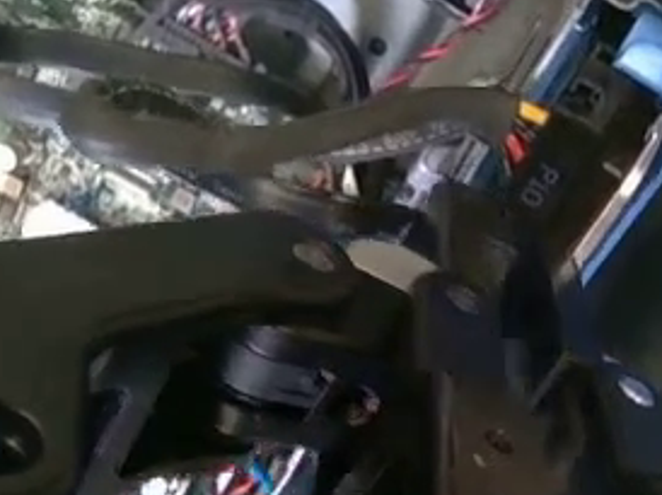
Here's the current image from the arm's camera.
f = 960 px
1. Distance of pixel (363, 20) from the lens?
approximately 29.1 centimeters
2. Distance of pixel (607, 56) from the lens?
approximately 14.5 centimeters
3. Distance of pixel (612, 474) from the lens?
approximately 10.4 centimeters
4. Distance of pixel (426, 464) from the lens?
approximately 8.8 centimeters
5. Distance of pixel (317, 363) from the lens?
approximately 10.7 centimeters
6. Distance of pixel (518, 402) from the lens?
approximately 10.0 centimeters
